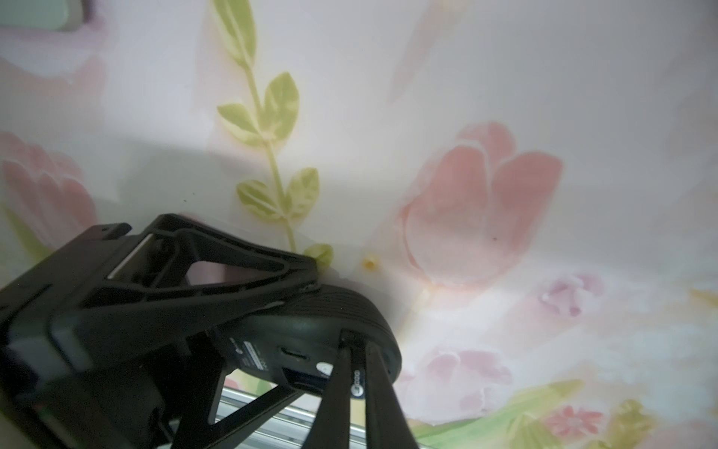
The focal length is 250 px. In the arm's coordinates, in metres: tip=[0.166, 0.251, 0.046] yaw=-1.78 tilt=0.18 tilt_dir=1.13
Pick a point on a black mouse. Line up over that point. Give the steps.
Black mouse: at (311, 322)
Where the gripper would land: (369, 294)
Gap right in the picture ≈ -0.019 m
Gap up in the picture ≈ 0.009 m, after correcting for the viewing angle (in raw pixels, the point is below the landing spot)
Picture right, in the arm's axes = (cos(yaw), sin(yaw)) = (cos(-1.78), sin(-1.78)) = (-0.208, -0.978)
Picture up, in the arm's axes = (-sin(yaw), cos(yaw)) = (0.978, -0.208)
Move = gap right × picture right + gap up × picture up = -0.019 × (-0.208, -0.978) + 0.009 × (0.978, -0.208) = (0.013, 0.017) m
Target = tip + move = (0.166, 0.251) + (0.013, 0.017) = (0.179, 0.268) m
Length of the move = √(0.013² + 0.017²) = 0.021 m
Lined up to begin with (within 0.02 m)? 0.021 ≥ 0.02, so no
